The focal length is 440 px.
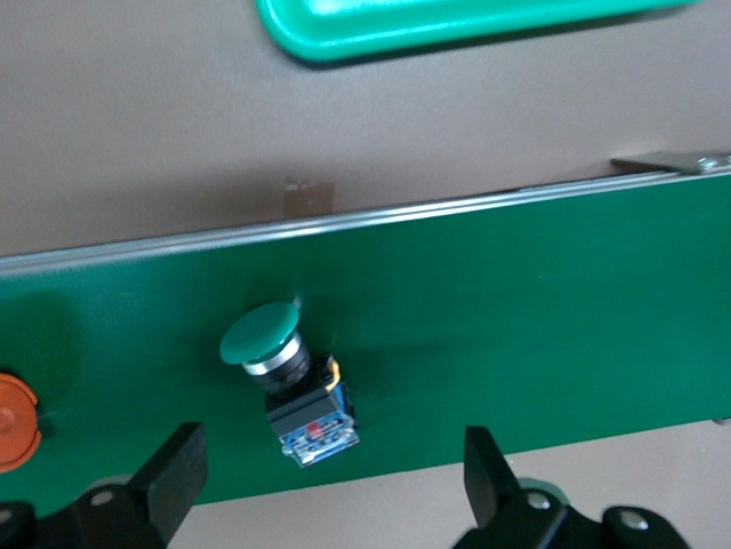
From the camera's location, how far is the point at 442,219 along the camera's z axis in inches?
8.10

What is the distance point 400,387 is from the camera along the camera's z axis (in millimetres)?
233

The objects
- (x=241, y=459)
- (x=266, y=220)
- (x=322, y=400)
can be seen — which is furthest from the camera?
(x=266, y=220)

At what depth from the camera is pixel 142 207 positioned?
10.21 inches

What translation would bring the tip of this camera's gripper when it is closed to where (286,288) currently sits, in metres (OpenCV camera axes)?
(-0.028, -0.054, 0.046)

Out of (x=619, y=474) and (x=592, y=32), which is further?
(x=619, y=474)

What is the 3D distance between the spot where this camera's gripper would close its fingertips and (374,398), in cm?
7.1

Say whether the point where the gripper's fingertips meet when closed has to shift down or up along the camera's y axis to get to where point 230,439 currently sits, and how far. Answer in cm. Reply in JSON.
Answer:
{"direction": "down", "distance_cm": 2.7}

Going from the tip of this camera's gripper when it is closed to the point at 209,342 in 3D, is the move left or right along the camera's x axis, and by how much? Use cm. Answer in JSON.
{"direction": "left", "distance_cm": 6.7}

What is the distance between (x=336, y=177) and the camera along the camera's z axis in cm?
26.4

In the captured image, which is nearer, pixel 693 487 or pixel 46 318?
pixel 46 318

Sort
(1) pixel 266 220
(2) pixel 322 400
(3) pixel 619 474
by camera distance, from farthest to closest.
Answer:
(3) pixel 619 474 → (1) pixel 266 220 → (2) pixel 322 400

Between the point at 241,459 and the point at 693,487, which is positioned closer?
the point at 241,459

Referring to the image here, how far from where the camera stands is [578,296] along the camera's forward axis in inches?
8.92

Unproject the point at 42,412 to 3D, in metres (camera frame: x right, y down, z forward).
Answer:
(-0.162, 0.068, 0.218)

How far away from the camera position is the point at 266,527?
0.351 meters

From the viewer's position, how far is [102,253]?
203 mm

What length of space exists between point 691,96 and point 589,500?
1.046 feet

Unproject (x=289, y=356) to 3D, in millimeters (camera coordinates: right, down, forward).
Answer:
(-35, 36, 197)

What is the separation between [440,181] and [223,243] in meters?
0.137

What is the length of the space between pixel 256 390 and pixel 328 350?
0.043 meters

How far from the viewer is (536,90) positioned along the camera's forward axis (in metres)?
0.257

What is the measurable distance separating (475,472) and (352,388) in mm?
107

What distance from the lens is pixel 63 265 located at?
198 mm

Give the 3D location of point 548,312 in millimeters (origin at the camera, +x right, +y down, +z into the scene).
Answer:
(93, 19, 228)

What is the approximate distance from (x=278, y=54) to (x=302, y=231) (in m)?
0.107

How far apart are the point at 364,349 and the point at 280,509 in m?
0.203
